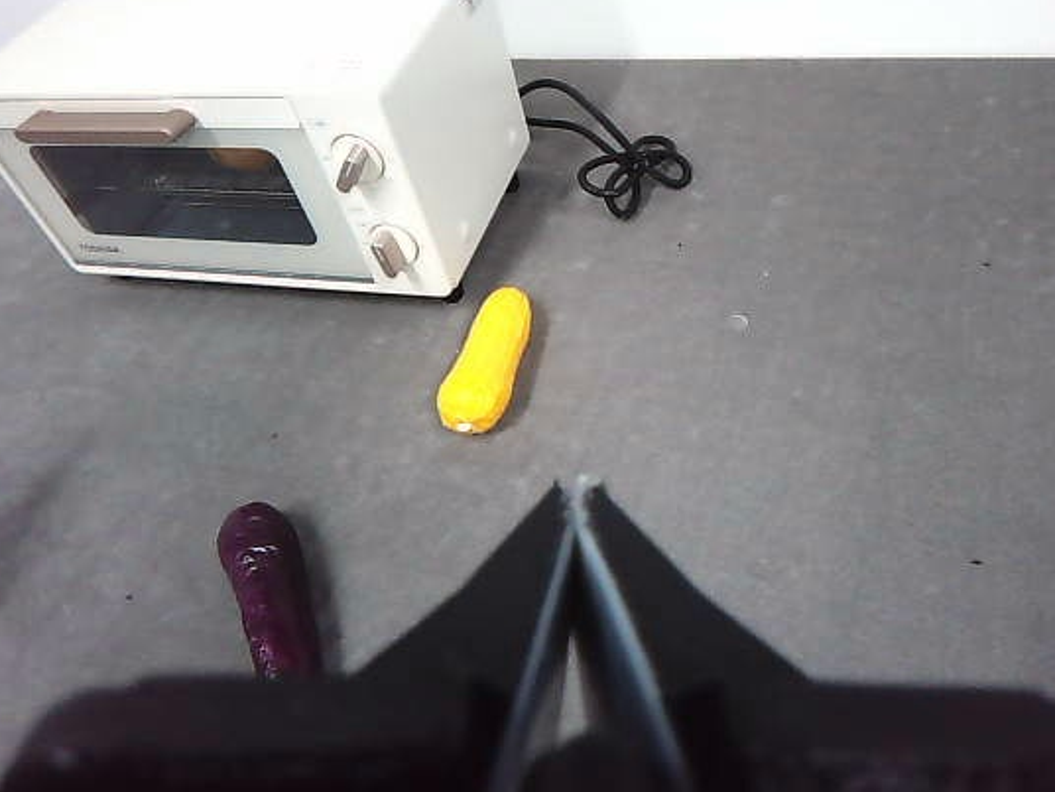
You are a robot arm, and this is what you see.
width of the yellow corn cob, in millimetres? 40 mm
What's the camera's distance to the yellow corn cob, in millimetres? 586 mm
